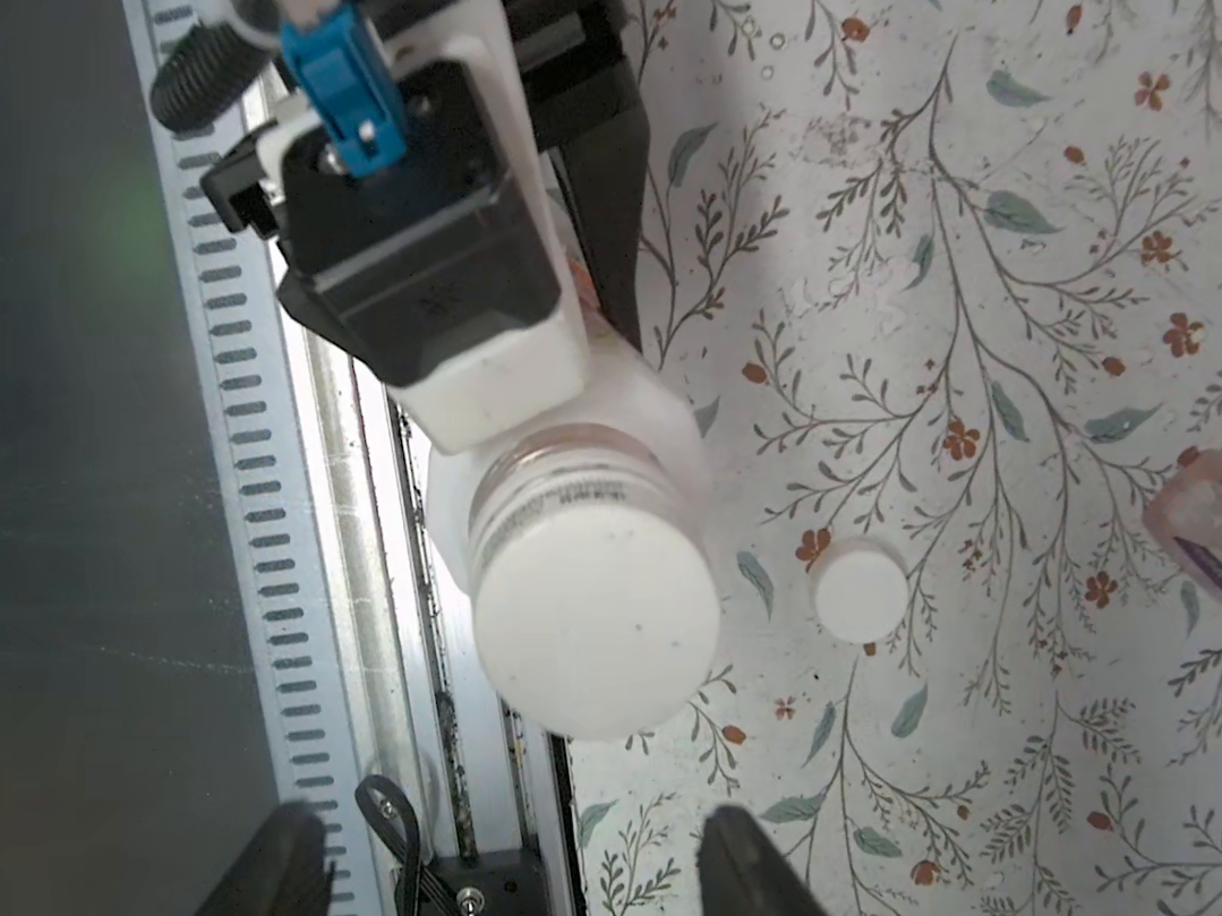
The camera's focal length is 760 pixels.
The white cap @ (863,593) measures 1.6in across.
